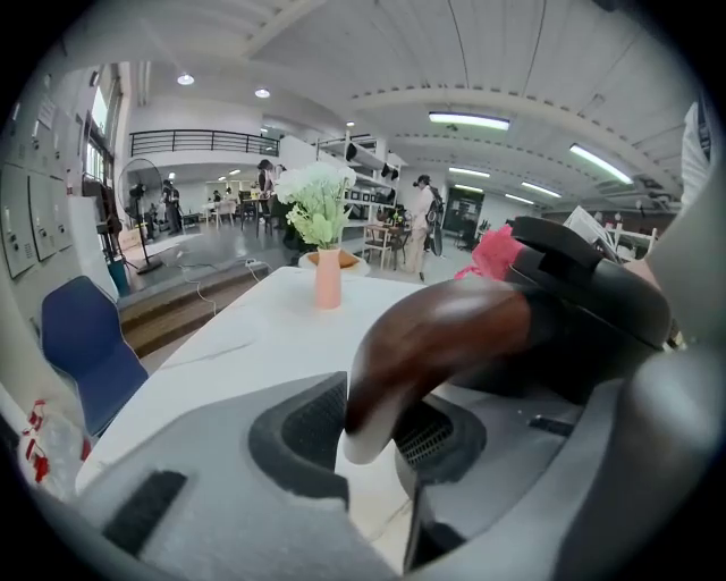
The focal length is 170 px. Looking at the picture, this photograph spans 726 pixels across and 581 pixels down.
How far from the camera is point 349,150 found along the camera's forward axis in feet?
6.52

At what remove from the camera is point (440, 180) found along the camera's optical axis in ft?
14.99

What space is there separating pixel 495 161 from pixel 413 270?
4085 mm

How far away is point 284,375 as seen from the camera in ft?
0.71

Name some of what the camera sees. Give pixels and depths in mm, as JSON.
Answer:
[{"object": "kettle handle", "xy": [454, 330], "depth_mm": 59}]

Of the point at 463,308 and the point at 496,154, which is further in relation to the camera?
the point at 496,154

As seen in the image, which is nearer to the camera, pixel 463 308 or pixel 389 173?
pixel 463 308

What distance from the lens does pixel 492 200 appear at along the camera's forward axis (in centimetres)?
432.2

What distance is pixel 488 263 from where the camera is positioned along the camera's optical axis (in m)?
0.13

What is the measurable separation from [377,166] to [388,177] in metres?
0.37

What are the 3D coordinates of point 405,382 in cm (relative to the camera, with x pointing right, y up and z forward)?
(1.7, -3.7, 6.1)

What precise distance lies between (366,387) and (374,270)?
266.4cm

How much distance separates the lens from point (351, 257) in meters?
2.29

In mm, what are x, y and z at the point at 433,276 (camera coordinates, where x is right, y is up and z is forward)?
(1261, 216, 2890)

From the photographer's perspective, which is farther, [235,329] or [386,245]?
[386,245]

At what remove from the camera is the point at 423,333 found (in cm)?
6.1

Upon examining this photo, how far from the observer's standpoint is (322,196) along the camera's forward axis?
0.28 meters

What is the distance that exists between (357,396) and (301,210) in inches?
10.98
